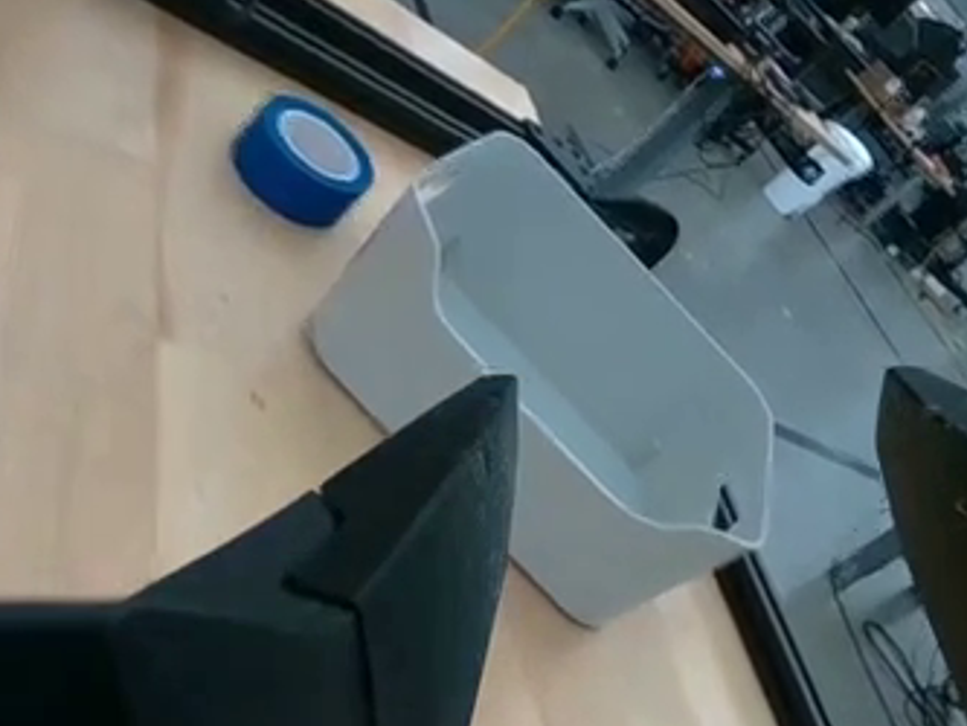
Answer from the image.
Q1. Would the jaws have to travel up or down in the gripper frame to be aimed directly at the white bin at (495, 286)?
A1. down

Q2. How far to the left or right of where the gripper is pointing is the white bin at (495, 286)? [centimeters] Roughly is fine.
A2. 7 left

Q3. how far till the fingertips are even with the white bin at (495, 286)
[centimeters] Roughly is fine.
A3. 34

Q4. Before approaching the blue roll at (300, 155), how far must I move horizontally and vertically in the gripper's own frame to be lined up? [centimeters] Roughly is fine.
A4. 15 left and 5 down

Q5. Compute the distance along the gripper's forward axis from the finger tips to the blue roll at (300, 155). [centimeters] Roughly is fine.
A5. 30

